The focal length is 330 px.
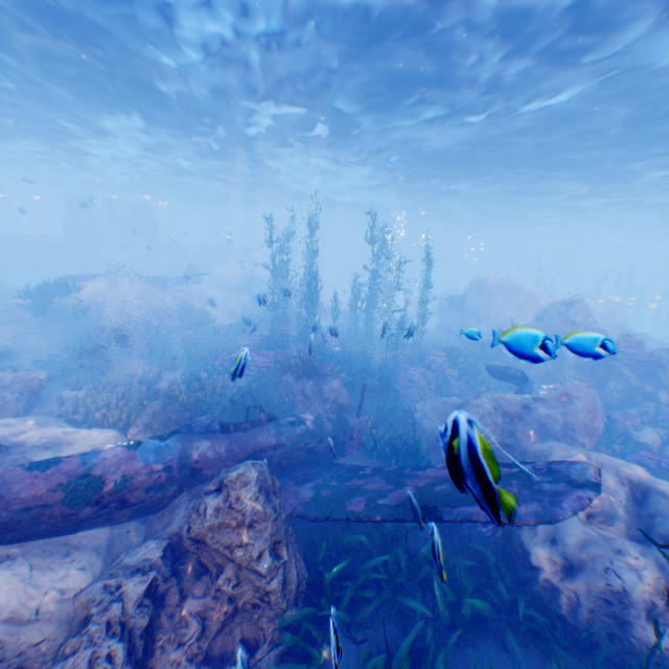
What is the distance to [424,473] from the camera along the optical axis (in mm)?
6785

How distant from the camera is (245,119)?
1834 cm

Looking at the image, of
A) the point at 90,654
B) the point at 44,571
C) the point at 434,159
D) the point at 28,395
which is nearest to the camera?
the point at 90,654

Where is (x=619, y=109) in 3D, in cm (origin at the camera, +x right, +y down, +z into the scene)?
(1207, -954, 1417)

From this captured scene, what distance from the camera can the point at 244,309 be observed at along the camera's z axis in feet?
107

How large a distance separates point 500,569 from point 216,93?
65.7ft

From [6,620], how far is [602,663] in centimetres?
816

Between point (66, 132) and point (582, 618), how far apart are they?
33615 mm

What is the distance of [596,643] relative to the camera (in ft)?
16.6

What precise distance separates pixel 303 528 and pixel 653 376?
14798 mm

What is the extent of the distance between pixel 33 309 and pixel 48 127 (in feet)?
45.7

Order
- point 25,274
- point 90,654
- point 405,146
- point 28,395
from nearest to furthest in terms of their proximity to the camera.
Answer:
point 90,654, point 28,395, point 405,146, point 25,274

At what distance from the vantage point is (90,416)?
10.5m

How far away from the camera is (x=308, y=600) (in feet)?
17.8

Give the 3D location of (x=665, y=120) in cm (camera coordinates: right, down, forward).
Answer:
(1465, -947, 1481)

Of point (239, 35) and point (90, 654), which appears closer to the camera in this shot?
point (90, 654)

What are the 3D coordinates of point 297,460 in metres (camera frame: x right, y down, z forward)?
(-0.92, 3.11, 8.25)

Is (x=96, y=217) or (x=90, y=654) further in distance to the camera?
(x=96, y=217)

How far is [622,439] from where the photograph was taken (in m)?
11.6

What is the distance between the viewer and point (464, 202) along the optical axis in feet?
114

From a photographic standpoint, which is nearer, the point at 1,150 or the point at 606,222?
the point at 1,150

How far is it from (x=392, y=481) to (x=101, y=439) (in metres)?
7.02

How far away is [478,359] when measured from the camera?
1825 cm
